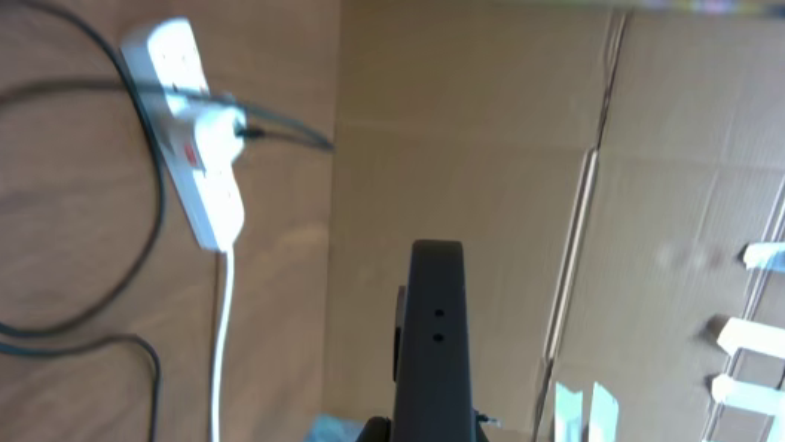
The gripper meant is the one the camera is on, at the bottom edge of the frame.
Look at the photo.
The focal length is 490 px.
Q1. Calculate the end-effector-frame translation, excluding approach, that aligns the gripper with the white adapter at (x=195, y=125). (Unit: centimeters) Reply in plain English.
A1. That's 15.7 centimetres left and 0.8 centimetres up.

